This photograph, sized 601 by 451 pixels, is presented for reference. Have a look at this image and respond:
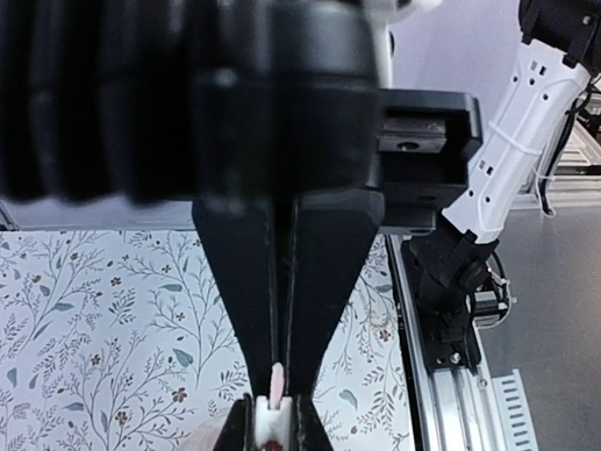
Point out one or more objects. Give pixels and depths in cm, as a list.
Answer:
- zipper [277,381]: 9.9 cm

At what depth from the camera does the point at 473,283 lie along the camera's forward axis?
1.268ft

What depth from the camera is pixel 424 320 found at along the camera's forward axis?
0.461m

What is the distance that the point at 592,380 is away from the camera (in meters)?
0.384

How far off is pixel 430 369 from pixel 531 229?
307 mm

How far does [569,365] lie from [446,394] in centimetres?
17.6

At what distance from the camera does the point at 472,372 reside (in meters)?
0.415

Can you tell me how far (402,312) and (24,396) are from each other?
507 mm

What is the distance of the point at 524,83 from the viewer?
11.41 inches

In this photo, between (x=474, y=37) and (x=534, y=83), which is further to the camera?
(x=474, y=37)

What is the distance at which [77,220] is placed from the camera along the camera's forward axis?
0.625 meters

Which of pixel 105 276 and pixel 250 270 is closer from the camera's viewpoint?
pixel 250 270

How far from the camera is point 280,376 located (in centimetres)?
10.0

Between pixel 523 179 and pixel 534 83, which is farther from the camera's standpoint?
pixel 523 179

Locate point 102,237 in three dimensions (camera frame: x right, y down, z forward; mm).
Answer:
(-320, 21, 588)

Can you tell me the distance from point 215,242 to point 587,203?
0.752 meters

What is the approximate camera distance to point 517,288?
0.492m

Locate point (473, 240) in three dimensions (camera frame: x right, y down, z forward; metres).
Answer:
(0.167, 0.015, 0.357)
